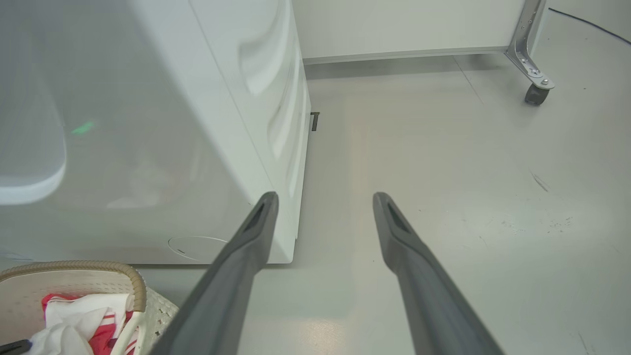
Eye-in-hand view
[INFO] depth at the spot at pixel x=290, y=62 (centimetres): 43.4
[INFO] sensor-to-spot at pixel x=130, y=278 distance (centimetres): 27.1
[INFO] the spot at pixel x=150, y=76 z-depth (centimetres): 14.0
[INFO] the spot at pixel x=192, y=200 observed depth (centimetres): 24.5
